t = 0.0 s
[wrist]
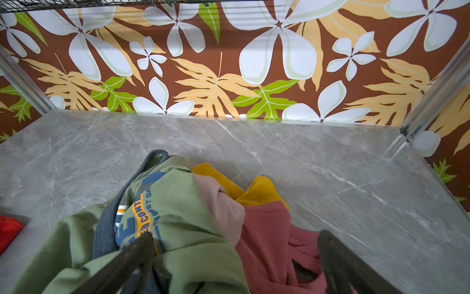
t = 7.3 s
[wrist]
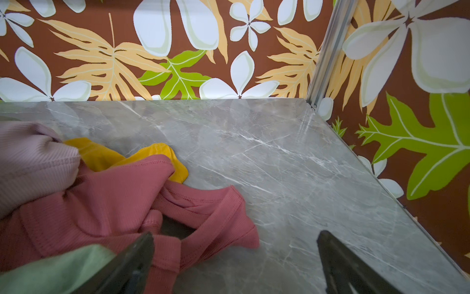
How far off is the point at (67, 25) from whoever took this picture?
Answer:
0.354 m.
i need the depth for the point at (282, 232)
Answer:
0.197 m.
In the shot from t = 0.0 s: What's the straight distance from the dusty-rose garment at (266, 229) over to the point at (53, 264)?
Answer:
0.216 m.
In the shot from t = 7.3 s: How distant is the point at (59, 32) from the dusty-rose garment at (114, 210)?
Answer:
0.462 m.
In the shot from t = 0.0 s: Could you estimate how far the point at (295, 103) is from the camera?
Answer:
0.471 m.
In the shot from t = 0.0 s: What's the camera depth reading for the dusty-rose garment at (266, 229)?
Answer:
0.224 m.
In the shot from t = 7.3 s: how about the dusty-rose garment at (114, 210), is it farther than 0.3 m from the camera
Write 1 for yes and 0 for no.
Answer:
0
